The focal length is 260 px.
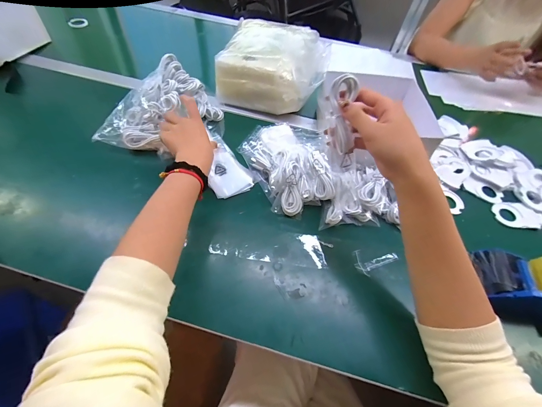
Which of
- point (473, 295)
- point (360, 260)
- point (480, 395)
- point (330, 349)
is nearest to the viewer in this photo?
point (480, 395)

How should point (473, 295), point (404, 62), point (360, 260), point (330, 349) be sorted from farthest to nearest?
1. point (404, 62)
2. point (360, 260)
3. point (330, 349)
4. point (473, 295)

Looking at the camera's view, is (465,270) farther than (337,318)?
No

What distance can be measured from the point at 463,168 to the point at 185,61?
2.213 metres

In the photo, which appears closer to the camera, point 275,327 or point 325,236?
point 275,327

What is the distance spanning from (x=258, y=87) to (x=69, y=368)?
1.757 feet

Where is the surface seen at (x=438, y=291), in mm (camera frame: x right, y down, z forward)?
(192, 101, 294)

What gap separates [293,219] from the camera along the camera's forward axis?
44.3cm

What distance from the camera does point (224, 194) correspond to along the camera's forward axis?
0.452 m

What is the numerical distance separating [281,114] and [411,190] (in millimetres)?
392

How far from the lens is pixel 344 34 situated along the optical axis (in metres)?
1.606

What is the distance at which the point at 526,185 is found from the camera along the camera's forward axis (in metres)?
0.514

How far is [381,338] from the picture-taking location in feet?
1.188

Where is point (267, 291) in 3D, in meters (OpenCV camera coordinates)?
(-0.005, 0.132, 0.384)

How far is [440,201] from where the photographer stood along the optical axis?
27.9 centimetres

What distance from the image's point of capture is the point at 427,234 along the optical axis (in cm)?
29.1

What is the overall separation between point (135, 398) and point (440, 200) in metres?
0.325

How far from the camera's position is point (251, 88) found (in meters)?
0.562

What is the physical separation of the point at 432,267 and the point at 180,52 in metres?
2.361

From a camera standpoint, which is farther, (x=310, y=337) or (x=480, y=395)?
(x=310, y=337)

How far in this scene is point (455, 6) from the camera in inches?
31.61

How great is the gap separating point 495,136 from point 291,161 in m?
0.694

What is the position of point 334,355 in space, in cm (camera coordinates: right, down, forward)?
(8.4, 20.0, 33.8)
